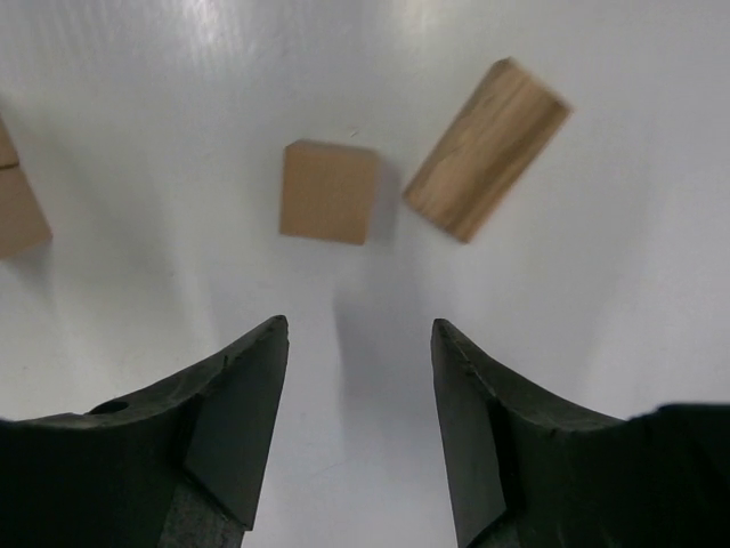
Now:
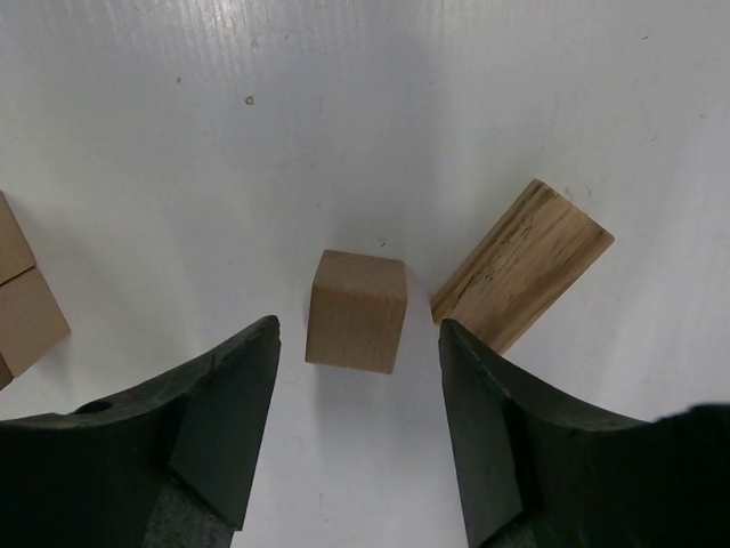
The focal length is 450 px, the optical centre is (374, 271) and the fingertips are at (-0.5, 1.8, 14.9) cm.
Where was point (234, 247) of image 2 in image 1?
[211, 137]
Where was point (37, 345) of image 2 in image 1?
[12, 240]
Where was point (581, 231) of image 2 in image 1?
[536, 104]
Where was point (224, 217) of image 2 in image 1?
[201, 107]
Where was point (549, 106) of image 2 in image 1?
out of view
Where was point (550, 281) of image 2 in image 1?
[512, 156]
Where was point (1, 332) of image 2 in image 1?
out of view
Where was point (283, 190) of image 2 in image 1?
[257, 78]
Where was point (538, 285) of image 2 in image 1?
[502, 161]
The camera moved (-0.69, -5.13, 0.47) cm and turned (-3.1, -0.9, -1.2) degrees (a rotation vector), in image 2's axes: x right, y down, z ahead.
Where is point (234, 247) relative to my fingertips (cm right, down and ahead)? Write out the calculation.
Same point in image 1: (211, 137)
Lens distortion: small
Corrected for the turn = (211, 137) rotated by (3.1, 0.9, 1.2) degrees = (219, 107)
Parallax in y = 107 - 247 = -140 px
Pixels from centre = 107 - 271 = -164 px
Depth = (focal length * move down - pixels from centre * move ahead) / parallax = (450 * (-5.13) - (-164) * 0.47) / (-140) = (-2308.5 - (-77.08)) / (-140) = -2231.42 / (-140) = 15.9 cm
Right of the camera = (x - centre x) * depth / focal length = (234 - 374) * 15.9 / 450 = -4.9 cm
Down from the camera = (y - centre y) * depth / focal length = (247 - 271) * 15.9 / 450 = -0.8 cm
Offset = (right, down, depth) - fingertips = (-4.9, -0.8, 15.9) - (-0.5, 1.8, 14.9) = (-4.4, -2.6, 1.0) cm
Between the fingers? no
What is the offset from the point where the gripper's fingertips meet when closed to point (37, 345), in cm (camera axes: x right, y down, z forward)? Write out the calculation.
Same point in image 1: (12, 240)
Lens distortion: small
Corrected for the turn = (12, 240) rotated by (3.1, 0.9, 1.2) degrees = (22, 208)
Parallax in y = 208 - 345 = -137 px
Pixels from centre = 208 - 271 = -63 px
Depth = (focal length * move down - pixels from centre * move ahead) / parallax = (450 * (-5.13) - (-63) * 0.47) / (-137) = (-2308.5 - (-29.61)) / (-137) = -2278.89 / (-137) = 16.6 cm
Right of the camera ≈ -12.6 cm
Down from the camera ≈ 2.8 cm
Offset = (right, down, depth) - fingertips = (-12.6, 2.8, 16.6) - (-0.5, 1.8, 14.9) = (-12.1, 1.0, 1.7) cm
Between the fingers? no
